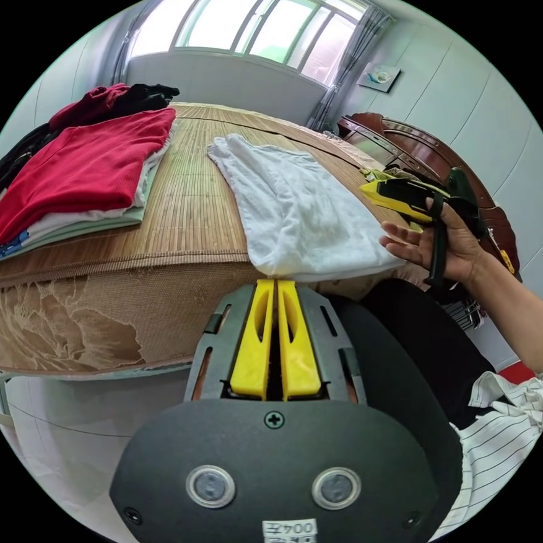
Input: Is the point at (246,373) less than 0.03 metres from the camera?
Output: No
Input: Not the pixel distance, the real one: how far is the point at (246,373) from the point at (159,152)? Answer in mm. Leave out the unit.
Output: 424
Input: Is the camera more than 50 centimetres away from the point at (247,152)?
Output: No
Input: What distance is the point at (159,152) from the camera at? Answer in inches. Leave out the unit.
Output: 10.8
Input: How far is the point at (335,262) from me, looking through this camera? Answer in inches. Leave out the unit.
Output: 9.8
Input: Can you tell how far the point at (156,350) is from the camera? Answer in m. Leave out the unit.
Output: 0.223
